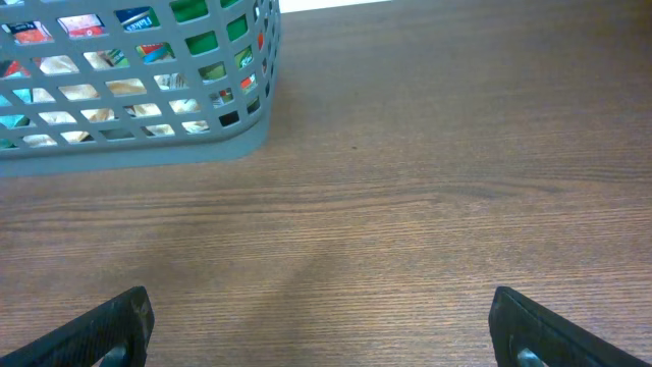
Along the gripper's pointing direction, how far is the fingertip plane from the basket @ (139,80)? Tell me briefly.
About 178mm.

Side of the basket @ (139,80) with respect to the end effector: left or right? Tell me briefly.
Going by the photo, left.

Vertically, in the tool's frame, how far is it from the tool tip's line to the basket @ (139,80)? Tell me briefly.
That's 39mm up, gripper frame.

